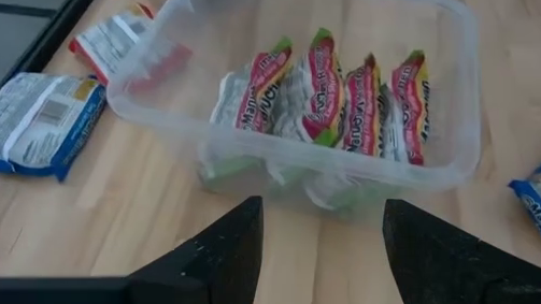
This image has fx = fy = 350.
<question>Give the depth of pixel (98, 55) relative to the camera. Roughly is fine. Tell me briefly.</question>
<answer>Roughly 0.44m from the viewpoint.</answer>
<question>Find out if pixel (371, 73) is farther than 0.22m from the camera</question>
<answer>Yes.</answer>
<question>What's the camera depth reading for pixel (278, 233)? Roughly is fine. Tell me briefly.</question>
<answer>0.33m.</answer>
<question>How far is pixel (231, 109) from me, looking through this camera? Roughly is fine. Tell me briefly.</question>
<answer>Maybe 0.32m.</answer>
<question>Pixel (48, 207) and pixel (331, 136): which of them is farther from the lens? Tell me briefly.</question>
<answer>It would be pixel (48, 207).</answer>
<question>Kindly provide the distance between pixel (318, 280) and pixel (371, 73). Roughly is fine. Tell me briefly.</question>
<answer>Around 0.19m, point to point.</answer>
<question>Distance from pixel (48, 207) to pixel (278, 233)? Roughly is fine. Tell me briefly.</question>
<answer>roughly 0.24m</answer>
